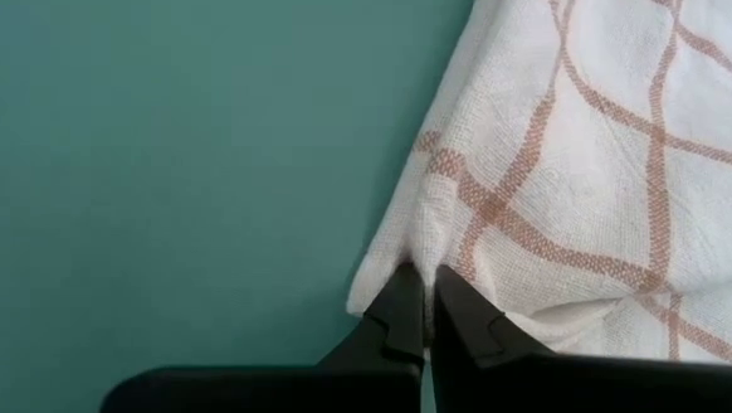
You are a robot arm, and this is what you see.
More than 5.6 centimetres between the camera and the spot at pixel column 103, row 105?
yep
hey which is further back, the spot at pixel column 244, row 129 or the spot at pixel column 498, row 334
spot at pixel column 244, row 129
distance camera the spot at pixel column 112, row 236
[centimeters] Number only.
9.9
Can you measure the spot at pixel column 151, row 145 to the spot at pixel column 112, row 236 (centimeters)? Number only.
2.4
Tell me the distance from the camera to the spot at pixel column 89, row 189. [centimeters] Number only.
9.9
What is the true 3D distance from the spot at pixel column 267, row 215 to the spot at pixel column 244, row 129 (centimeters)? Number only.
2.5
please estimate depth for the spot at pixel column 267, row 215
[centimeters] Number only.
11.1
